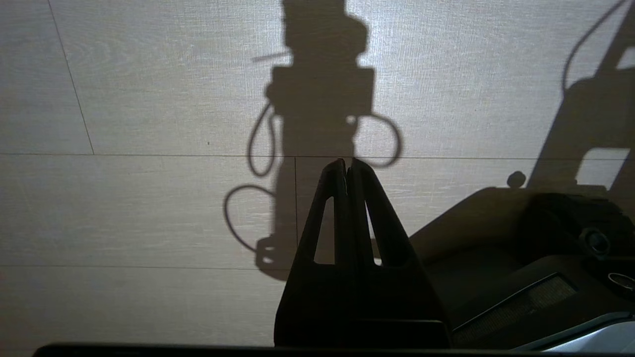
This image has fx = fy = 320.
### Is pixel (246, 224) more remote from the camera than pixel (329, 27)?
Yes.

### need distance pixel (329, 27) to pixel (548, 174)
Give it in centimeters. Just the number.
36.6

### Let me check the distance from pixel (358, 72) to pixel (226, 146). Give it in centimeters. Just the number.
20.2

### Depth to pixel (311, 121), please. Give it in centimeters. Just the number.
43.0

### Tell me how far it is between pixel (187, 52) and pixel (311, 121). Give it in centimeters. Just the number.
17.6

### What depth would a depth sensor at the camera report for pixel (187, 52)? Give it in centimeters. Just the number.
39.7

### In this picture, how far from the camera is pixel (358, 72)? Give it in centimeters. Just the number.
40.5

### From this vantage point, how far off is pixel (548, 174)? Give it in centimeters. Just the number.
45.5

